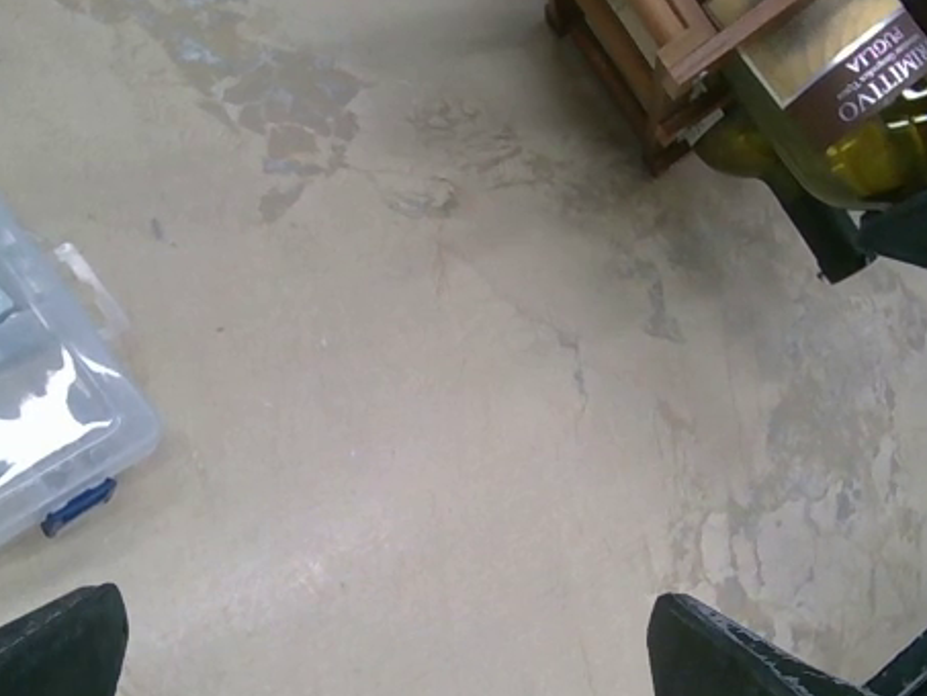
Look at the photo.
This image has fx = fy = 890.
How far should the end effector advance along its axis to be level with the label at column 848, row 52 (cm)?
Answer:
Approx. 29.8 cm.
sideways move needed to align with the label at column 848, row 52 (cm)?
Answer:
18.6 cm right, more or less.
